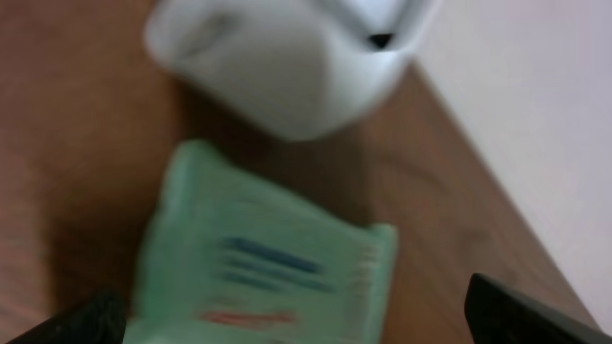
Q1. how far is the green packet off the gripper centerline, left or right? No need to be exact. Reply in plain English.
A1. Roughly 1 cm to the left for the green packet.

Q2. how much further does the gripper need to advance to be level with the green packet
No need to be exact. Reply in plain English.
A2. 6 cm in the pointing direction.

